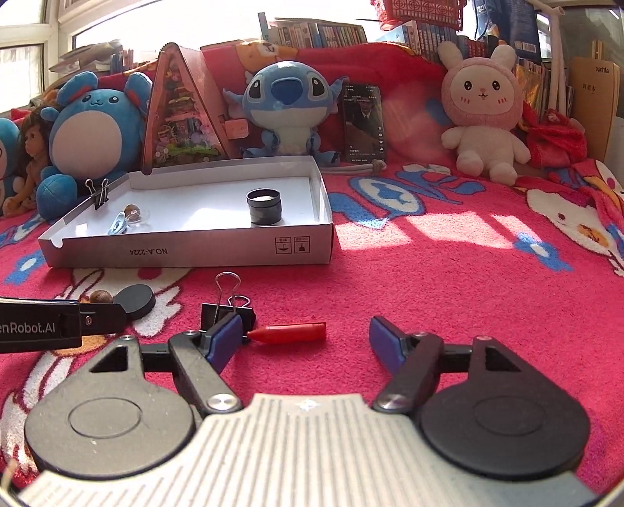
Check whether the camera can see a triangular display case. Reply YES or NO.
YES.
